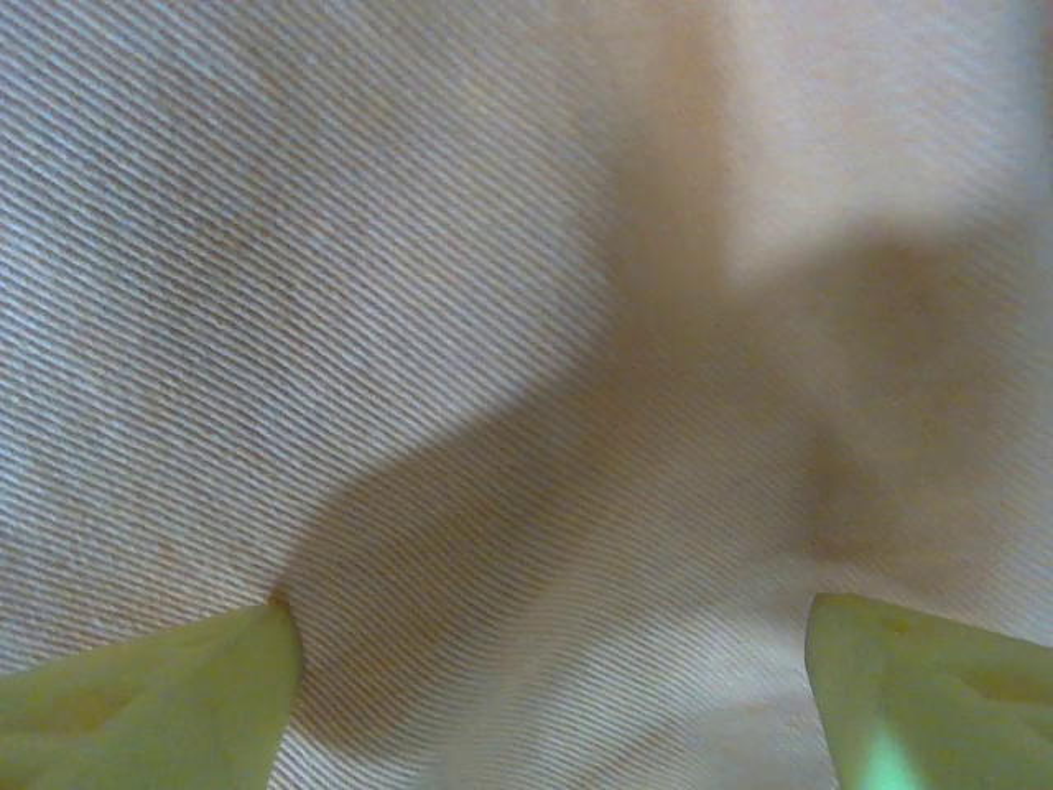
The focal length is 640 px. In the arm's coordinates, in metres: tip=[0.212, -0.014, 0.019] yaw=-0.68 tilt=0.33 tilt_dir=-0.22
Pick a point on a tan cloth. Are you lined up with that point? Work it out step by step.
Tan cloth: at (553, 338)
Spot straight below the gripper: (531, 604)
Offset right in the image ≈ 0.005 m
Offset up in the image ≈ 0.041 m
Image right, in the arm's axes = (cos(yaw), sin(yaw)) = (cos(-0.68), sin(-0.68)) = (0.778, -0.629)
Image up, in the arm's axes = (-sin(yaw), cos(yaw)) = (0.629, 0.778)
Move = offset right * image right + offset up * image up = 0.005 * (0.778, -0.629) + 0.041 * (0.629, 0.778) = (0.030, 0.029) m
Target = tip + move = (0.212, -0.014) + (0.030, 0.029) = (0.242, 0.015) m
Length of the move = sqrt(0.030^2 + 0.029^2) = 0.042 m
Lined up (within 0.02 m)? 0.042 >= 0.02, so no
